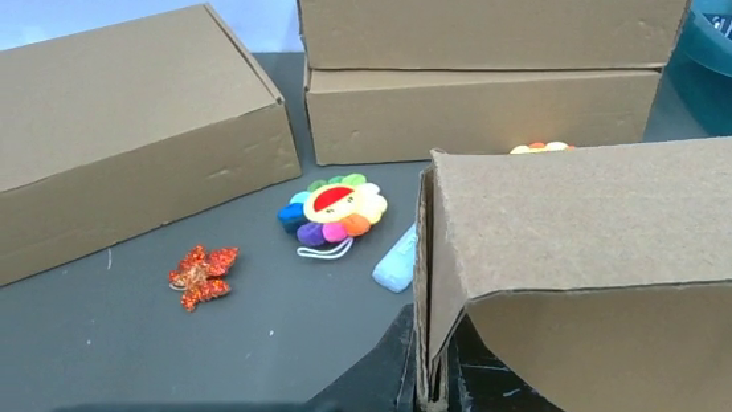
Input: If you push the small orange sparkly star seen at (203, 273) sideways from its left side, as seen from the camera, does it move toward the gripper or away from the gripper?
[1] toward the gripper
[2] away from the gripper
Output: 1
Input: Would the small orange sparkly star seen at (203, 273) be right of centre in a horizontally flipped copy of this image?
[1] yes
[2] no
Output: 1
